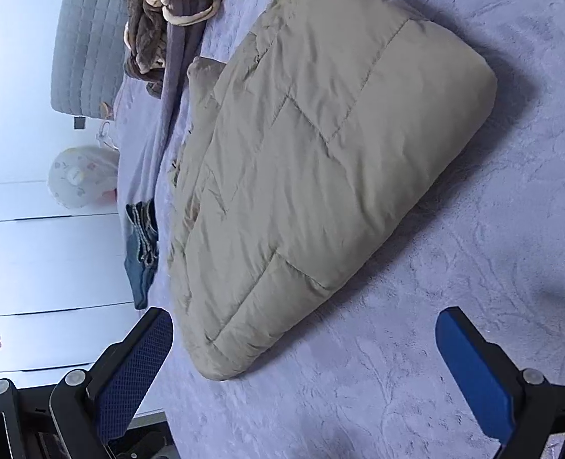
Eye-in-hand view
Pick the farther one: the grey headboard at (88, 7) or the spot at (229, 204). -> grey headboard at (88, 7)
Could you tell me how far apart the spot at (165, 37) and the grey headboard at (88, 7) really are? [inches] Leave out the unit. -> 45.1
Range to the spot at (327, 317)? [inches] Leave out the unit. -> 10.9
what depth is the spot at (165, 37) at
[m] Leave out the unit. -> 0.498
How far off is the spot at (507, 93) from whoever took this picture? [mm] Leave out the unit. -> 128
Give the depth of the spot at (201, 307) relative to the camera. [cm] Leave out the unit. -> 33.8
